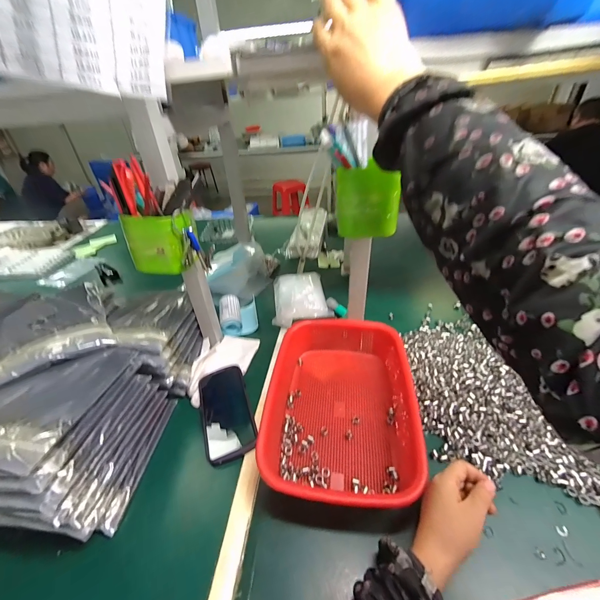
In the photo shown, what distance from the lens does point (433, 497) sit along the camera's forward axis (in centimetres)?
30.8

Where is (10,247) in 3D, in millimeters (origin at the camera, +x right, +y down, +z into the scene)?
(-1289, -234, 1260)

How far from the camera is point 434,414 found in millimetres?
441

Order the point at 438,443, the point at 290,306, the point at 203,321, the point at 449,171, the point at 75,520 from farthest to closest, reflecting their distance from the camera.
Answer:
the point at 290,306 > the point at 203,321 > the point at 438,443 > the point at 75,520 > the point at 449,171

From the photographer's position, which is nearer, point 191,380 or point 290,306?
point 191,380

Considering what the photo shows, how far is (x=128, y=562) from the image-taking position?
458mm

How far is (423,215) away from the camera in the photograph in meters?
0.229

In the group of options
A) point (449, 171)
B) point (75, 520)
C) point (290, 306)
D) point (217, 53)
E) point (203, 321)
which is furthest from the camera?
point (290, 306)

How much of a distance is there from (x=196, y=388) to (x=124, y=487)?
0.558 feet

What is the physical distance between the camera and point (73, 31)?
287 mm

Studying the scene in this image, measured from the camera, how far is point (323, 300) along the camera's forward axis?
0.684 metres

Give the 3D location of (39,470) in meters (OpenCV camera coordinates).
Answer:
(-0.273, 0.178, 0.296)

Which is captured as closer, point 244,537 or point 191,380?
point 244,537

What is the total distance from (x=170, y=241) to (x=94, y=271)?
847 millimetres

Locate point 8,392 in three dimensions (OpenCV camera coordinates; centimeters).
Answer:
(-37.3, 11.9, 36.3)

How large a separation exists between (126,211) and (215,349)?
0.328m

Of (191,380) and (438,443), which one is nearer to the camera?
(438,443)

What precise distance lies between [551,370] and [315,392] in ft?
1.238

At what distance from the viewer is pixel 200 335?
597 mm

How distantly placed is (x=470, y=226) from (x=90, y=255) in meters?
1.335

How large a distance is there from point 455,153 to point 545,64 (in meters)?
0.267

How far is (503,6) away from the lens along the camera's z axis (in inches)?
12.08

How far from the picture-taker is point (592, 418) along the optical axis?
0.443 feet
